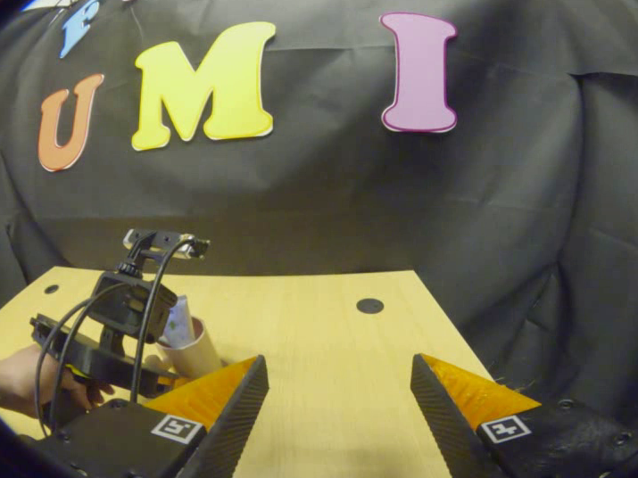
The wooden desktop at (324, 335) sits 44.0 centimeters from the camera.
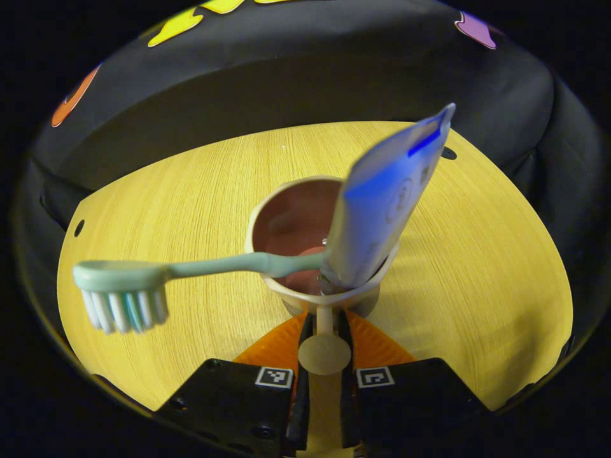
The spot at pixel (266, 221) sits 14.9 centimeters from the camera.
